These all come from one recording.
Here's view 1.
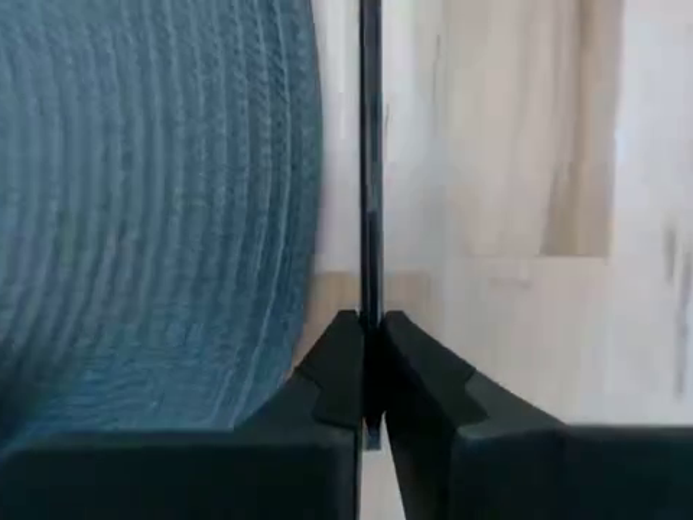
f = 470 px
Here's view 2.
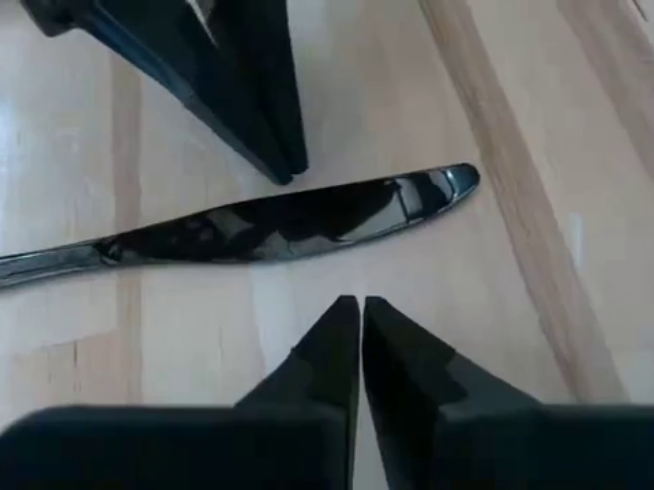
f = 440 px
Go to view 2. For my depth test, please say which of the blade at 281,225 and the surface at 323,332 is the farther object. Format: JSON {"answer": "blade at 281,225"}
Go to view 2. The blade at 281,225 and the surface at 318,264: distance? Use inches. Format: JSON {"answer_in": 0.6}
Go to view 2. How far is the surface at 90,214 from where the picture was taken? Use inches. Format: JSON {"answer_in": 6.1}
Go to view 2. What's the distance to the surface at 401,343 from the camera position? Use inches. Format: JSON {"answer_in": 3.0}
